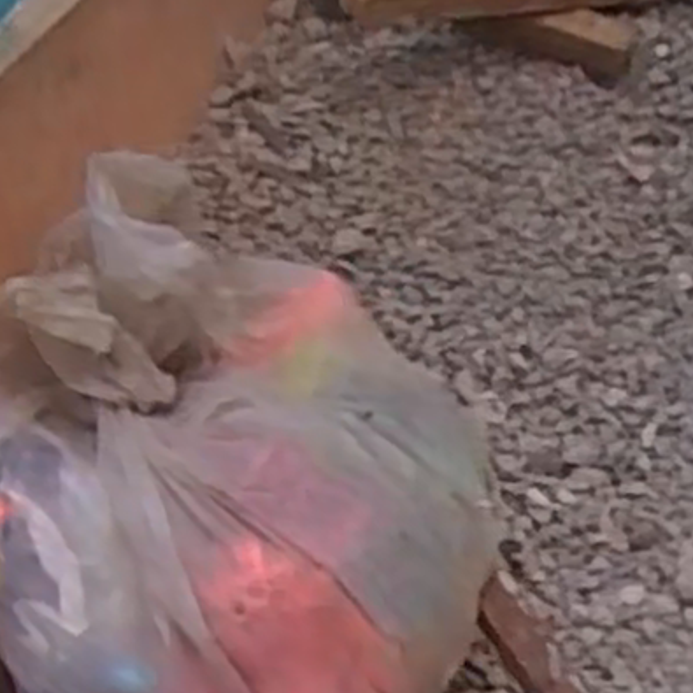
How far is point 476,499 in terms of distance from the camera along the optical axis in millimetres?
1266

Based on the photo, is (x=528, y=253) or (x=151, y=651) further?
(x=528, y=253)

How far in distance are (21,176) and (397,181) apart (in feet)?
1.789

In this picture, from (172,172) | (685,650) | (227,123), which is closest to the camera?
(172,172)

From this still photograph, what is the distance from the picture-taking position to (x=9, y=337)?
134.0 cm

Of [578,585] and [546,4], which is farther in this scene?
[546,4]

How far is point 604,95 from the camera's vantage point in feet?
5.967

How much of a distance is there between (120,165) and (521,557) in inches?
26.18

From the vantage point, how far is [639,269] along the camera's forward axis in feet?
5.788

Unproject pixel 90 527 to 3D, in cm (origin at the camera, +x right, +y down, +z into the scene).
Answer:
(-23.1, 16.3, 120.9)

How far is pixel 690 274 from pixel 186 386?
785mm

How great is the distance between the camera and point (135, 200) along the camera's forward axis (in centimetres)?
130.1

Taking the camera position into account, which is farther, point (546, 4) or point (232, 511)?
point (546, 4)

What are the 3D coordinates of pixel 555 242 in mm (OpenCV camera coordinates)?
(263, -130, 1729)

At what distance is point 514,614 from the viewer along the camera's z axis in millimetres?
1354

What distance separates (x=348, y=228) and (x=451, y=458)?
511mm

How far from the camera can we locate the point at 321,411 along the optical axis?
1.248 metres

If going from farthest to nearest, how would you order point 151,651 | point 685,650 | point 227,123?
point 227,123 > point 685,650 > point 151,651

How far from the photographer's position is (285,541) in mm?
1157

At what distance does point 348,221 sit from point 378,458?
1.776 feet

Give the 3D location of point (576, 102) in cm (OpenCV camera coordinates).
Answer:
(30.1, -31.9, 180.7)

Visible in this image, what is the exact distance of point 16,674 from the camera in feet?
4.135

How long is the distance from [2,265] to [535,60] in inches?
31.69
